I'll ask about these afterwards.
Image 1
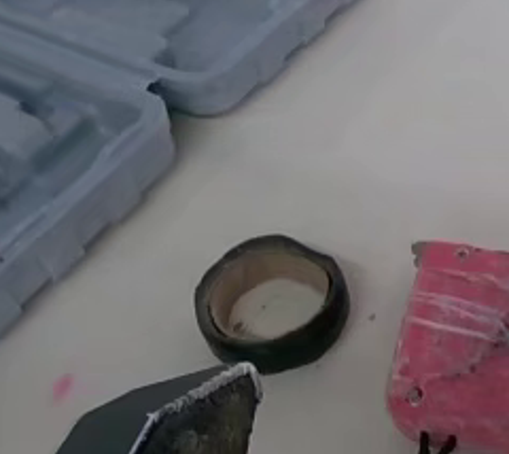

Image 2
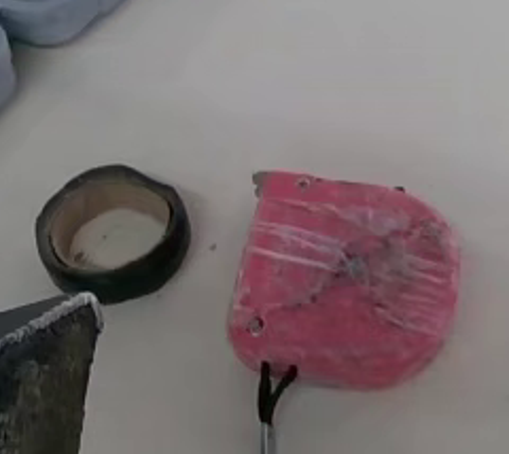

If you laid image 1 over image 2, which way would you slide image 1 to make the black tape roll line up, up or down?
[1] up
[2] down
1

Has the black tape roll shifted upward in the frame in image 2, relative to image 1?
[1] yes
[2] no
1

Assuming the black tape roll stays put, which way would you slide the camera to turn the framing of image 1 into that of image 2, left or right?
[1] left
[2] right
2

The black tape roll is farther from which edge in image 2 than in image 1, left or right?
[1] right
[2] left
1

